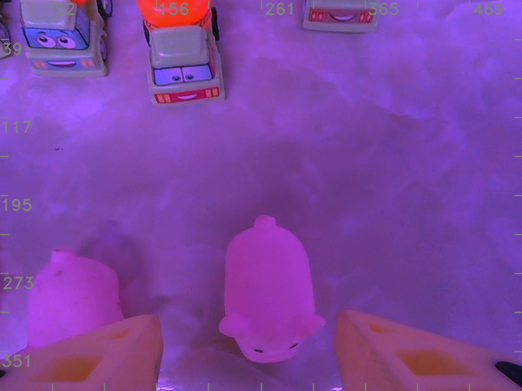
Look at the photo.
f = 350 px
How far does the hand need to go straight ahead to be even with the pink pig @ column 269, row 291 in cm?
1.8 centimeters
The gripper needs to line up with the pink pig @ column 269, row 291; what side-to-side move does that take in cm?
0.7 centimeters right
